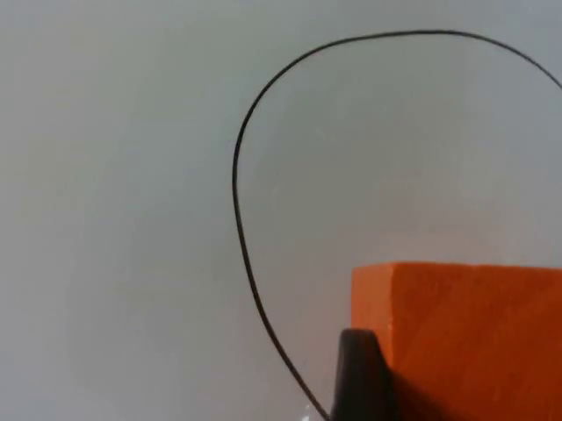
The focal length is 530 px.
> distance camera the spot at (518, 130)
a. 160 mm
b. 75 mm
a
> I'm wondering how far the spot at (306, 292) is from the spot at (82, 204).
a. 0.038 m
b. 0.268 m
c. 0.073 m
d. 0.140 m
c
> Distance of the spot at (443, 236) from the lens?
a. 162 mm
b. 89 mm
a
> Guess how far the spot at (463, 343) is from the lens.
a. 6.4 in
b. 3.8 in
b
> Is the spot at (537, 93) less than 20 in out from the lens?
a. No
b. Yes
b
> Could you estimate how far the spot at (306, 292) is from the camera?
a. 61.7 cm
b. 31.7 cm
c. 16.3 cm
c
